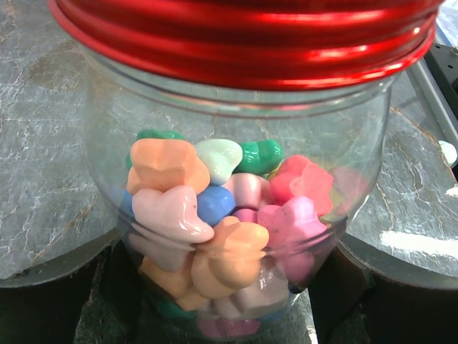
the jar @ (234, 162) side-to-side offset: 0.3 cm right
